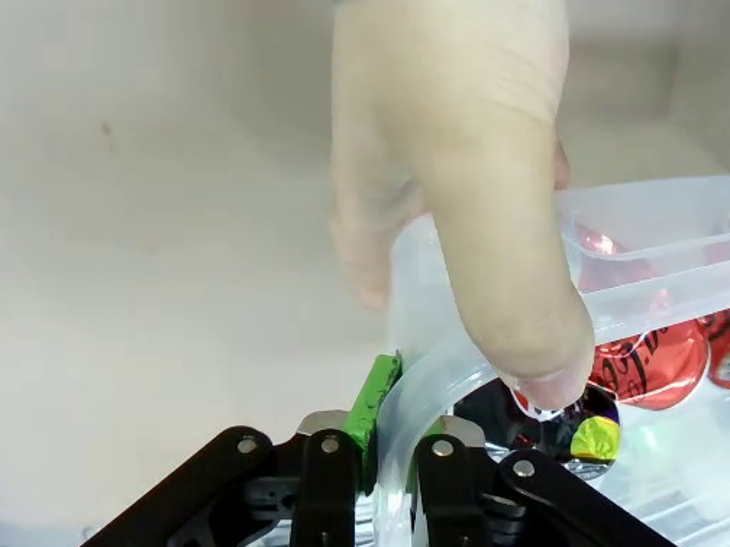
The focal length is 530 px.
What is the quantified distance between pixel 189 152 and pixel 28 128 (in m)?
0.12

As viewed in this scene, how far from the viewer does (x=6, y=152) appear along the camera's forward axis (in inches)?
11.50

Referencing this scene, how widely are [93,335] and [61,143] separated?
0.15 meters

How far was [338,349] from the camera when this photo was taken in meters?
0.42

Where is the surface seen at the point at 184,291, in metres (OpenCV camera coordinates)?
(-0.133, 0.014, 0.372)

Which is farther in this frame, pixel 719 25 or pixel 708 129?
pixel 708 129

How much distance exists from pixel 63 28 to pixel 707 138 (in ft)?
1.66

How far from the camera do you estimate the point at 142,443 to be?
0.45m

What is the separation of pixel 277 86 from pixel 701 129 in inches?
13.86

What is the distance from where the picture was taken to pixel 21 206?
31.4 centimetres

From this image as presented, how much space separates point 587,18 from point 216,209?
292 mm

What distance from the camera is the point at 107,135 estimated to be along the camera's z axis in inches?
11.96

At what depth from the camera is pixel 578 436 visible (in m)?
0.23

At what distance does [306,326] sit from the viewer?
1.336 feet

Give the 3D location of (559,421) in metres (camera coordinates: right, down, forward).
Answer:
(0.092, 0.071, 0.232)

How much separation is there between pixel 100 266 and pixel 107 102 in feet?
0.40

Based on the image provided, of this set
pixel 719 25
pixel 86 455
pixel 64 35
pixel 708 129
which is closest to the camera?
pixel 64 35

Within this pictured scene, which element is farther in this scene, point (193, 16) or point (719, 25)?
point (719, 25)

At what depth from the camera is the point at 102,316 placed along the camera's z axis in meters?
0.37

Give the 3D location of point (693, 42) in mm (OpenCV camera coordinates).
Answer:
(263, -184, 334)

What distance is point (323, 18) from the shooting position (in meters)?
0.29

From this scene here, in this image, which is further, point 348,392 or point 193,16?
point 348,392

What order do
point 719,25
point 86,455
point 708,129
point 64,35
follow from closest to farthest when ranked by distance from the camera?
point 64,35 < point 719,25 < point 708,129 < point 86,455
